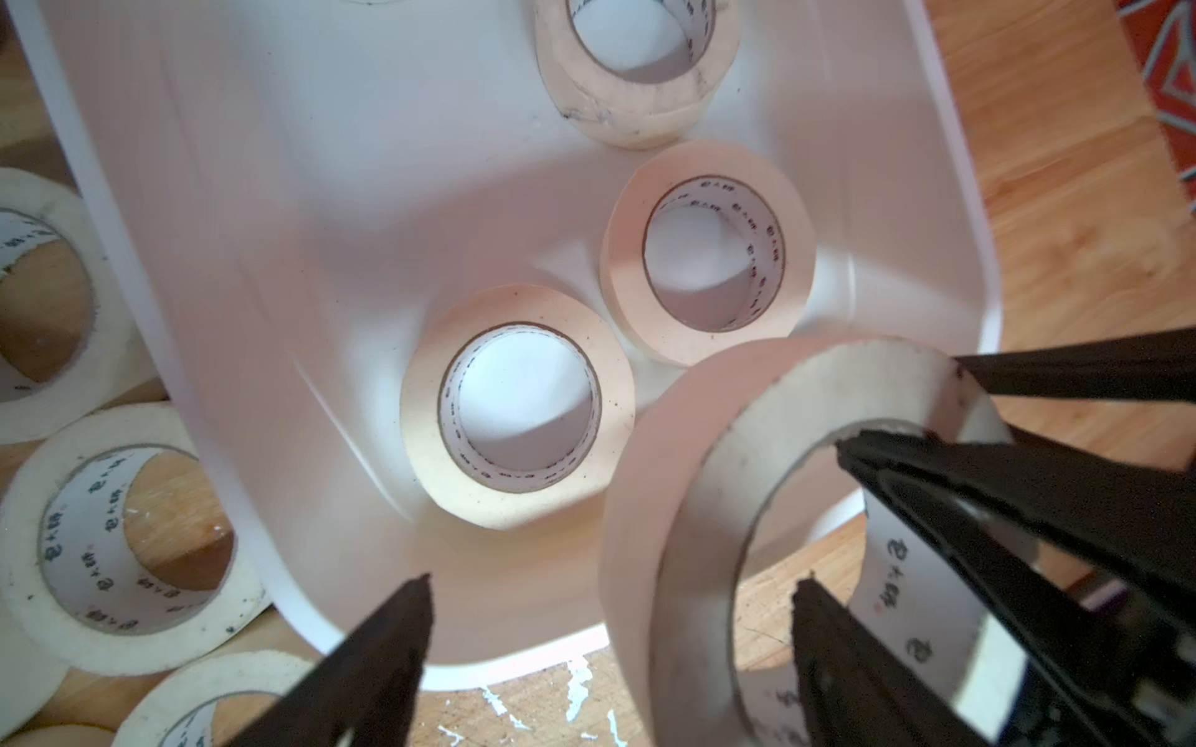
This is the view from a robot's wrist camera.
**Question:** in the image, relative to the art tape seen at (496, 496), is the roll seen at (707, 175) left or right?
**Answer:** right

**Question:** Is the art tape too wide to fit in the gripper, which opens to 8 inches? Yes or no?
**Answer:** No.

**Question:** In the image, to move the art tape to the roll, is the direction down or up?
**Answer:** up

